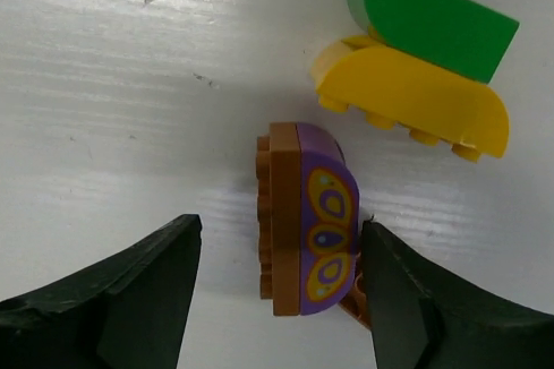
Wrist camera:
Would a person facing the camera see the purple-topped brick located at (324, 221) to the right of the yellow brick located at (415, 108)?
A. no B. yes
B
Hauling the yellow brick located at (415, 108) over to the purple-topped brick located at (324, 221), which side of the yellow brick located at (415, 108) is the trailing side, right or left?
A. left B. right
B
